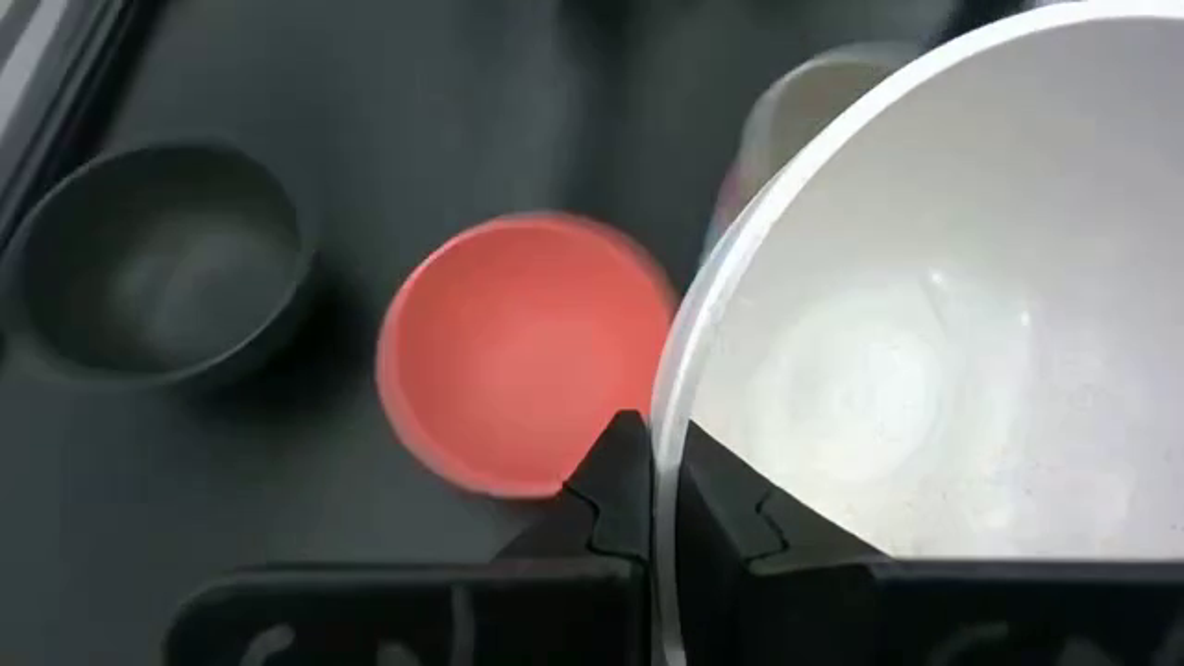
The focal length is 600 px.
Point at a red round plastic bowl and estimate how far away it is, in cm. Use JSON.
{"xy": [531, 311], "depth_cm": 36.4}
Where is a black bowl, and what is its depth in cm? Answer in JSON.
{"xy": [167, 248], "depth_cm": 35.7}
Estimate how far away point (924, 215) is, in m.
0.132
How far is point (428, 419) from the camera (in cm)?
30.4
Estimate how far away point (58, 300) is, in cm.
31.5
